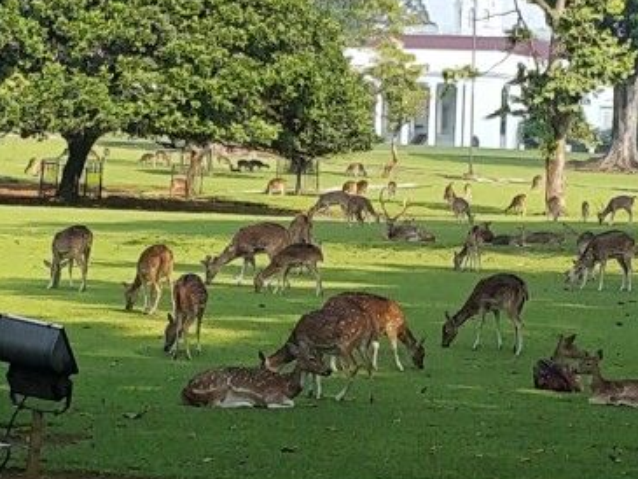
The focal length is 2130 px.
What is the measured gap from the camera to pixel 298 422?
1584 cm

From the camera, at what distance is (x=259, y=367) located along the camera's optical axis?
17.1 metres

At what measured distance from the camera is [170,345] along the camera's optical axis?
20360 millimetres

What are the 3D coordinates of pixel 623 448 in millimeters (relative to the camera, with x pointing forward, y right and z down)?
(15094, 2157, 1483)

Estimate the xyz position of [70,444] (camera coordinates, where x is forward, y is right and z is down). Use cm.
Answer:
(1465, -169, 140)

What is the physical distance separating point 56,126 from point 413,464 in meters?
38.7

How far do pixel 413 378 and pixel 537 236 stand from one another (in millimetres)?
22669

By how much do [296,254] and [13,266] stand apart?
19.2 ft

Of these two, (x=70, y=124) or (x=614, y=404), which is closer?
(x=614, y=404)

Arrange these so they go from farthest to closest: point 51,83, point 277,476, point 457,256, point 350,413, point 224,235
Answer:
point 51,83, point 224,235, point 457,256, point 350,413, point 277,476

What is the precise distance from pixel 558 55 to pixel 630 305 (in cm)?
3310

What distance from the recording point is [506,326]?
24.0 metres

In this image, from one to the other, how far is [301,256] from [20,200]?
27907 mm

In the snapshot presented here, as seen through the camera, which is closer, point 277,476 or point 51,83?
point 277,476

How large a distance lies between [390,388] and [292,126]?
128ft

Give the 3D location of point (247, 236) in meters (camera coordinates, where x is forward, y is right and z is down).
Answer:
(29.35, -0.98, -0.04)

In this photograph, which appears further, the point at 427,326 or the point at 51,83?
the point at 51,83

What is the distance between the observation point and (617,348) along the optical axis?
72.3ft

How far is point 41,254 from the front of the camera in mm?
34035

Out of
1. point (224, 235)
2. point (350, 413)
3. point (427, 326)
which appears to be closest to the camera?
point (350, 413)

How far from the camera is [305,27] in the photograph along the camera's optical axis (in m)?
57.7

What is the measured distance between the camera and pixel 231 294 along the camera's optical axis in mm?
27444

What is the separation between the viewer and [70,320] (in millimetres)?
23211
